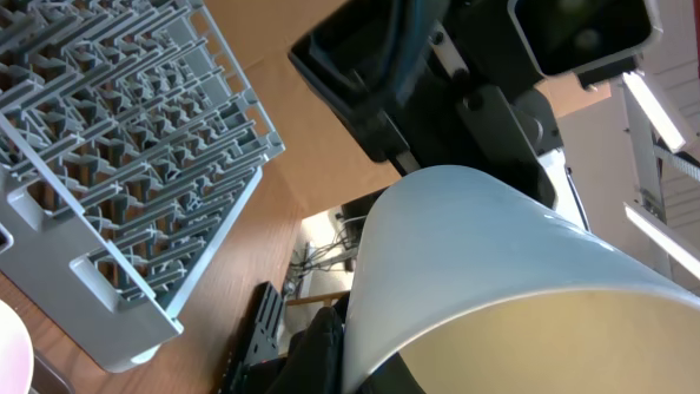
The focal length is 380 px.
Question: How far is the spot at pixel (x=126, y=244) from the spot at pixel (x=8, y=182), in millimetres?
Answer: Best guess: 115 mm.

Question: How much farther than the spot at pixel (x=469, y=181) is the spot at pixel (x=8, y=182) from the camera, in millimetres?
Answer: Depth difference is 190 mm.

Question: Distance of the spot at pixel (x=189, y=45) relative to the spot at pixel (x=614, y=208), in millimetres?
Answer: I get 4005 mm.

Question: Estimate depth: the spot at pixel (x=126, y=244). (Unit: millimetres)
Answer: Around 383 mm.

